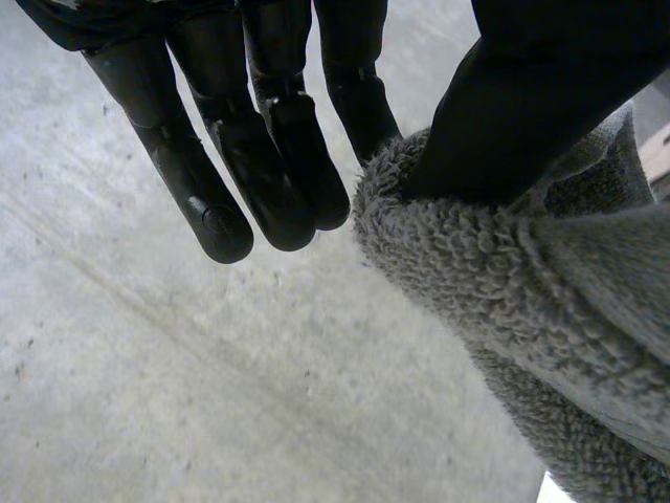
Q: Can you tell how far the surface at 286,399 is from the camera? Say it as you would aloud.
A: Sixty-six centimetres
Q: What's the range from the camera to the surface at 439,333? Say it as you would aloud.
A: Seventy-seven centimetres
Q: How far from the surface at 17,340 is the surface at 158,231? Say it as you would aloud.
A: Twenty-seven centimetres
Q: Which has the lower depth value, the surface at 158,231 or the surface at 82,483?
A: The surface at 82,483
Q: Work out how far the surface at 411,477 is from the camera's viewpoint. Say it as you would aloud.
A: Sixty-five centimetres
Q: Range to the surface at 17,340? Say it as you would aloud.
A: Sixty-one centimetres
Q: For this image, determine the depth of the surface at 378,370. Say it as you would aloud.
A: Seventy-two centimetres
